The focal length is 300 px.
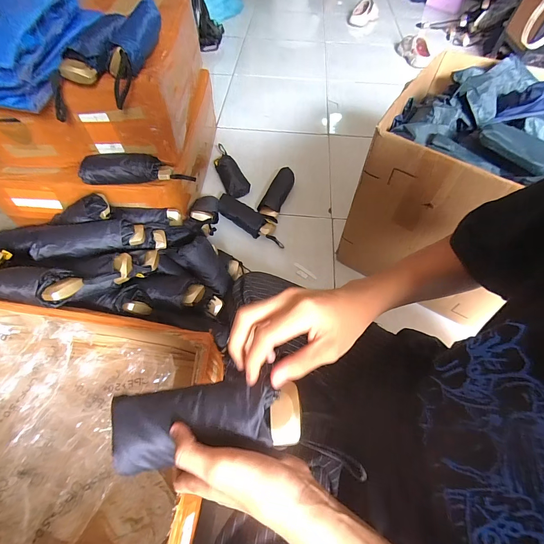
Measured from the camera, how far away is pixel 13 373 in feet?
1.74

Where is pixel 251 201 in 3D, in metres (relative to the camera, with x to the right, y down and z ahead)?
(-0.057, -0.200, 0.835)

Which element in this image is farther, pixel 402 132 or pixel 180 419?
pixel 402 132

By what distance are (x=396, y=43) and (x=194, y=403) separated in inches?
71.19

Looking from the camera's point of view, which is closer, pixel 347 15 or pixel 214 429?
pixel 214 429

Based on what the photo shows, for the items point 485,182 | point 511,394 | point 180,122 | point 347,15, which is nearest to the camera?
point 511,394

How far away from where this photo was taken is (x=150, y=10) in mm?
509

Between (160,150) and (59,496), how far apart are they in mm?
614

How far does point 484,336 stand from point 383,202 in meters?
0.34

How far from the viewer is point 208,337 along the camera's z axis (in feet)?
1.43

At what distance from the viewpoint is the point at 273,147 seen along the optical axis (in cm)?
99.5

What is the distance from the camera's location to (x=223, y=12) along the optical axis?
1.41 meters

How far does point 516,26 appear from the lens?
107.8 centimetres

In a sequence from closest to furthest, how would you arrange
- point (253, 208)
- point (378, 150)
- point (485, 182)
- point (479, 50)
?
1. point (485, 182)
2. point (378, 150)
3. point (253, 208)
4. point (479, 50)

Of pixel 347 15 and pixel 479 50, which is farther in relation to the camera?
pixel 347 15

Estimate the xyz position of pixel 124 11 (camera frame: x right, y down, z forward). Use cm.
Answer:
(-35.7, -63.1, 71.9)

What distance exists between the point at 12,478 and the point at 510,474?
640 mm

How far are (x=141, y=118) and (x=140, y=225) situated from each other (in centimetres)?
19.7

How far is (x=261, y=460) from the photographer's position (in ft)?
0.73

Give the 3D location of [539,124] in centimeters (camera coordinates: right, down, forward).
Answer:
(43.4, -23.9, 48.1)

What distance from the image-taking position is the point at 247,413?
248 mm

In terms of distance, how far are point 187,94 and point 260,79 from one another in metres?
0.65

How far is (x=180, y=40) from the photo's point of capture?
64.3 cm
